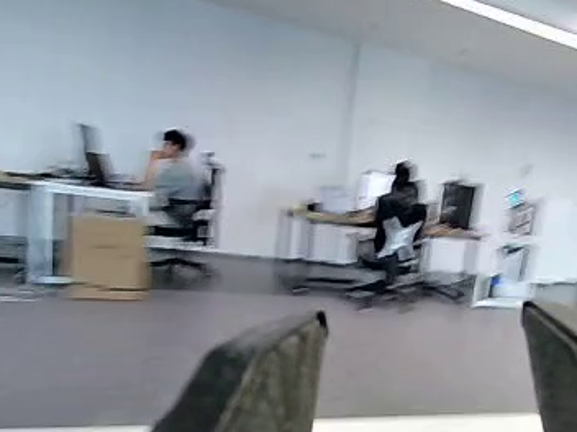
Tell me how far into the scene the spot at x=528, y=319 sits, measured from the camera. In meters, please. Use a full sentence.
Relative to the camera, the spot at x=528, y=319 sits at a depth of 0.082m.
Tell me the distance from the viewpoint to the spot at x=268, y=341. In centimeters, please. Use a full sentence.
The camera is separated from the spot at x=268, y=341 by 7.5cm.
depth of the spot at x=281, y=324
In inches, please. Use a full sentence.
The spot at x=281, y=324 is at a depth of 3.4in.
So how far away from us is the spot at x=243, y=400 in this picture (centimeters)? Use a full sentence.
The z-distance from the camera to the spot at x=243, y=400 is 6.4cm.
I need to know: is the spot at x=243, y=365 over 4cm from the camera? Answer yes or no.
yes
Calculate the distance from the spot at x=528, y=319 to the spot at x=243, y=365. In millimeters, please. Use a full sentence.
The distance of the spot at x=528, y=319 from the spot at x=243, y=365 is about 51mm.
